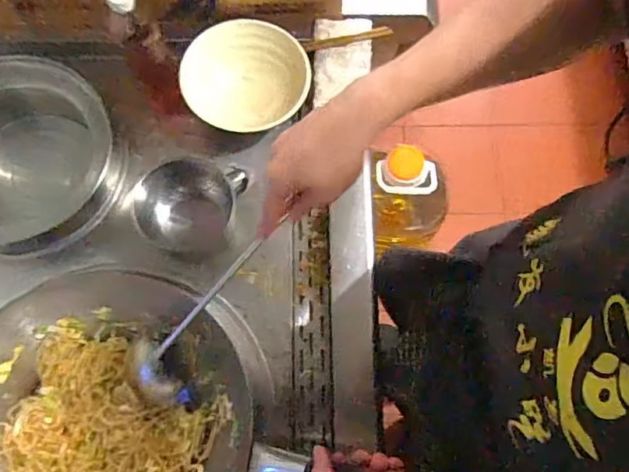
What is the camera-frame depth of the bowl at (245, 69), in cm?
89.4
